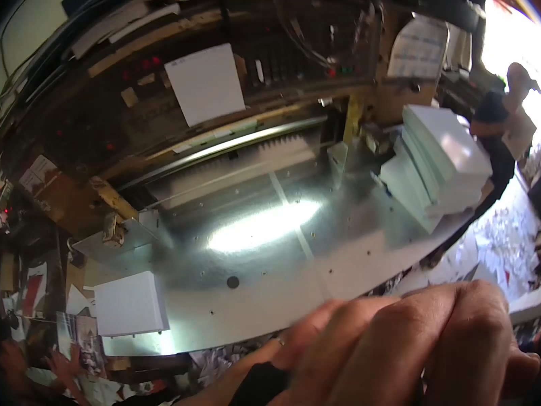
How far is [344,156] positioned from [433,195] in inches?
13.65

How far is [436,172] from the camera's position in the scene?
18.11 inches

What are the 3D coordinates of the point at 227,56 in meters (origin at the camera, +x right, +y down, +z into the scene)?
(-0.078, -0.271, 0.310)

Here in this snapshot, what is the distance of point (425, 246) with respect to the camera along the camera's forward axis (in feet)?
1.872

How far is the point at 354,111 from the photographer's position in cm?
61.6

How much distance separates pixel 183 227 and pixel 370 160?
73.1cm

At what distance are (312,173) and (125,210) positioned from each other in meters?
0.706

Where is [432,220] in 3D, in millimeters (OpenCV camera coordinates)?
(561, 60, 562)

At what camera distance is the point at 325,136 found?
839mm

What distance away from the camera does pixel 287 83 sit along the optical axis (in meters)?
0.404

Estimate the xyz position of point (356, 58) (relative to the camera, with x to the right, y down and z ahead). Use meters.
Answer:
(0.203, -0.339, 0.377)

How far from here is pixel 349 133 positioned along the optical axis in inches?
27.05

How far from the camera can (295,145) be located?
1.048m

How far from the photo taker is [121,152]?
384mm

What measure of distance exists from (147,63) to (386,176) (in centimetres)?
79.2

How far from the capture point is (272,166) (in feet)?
3.462
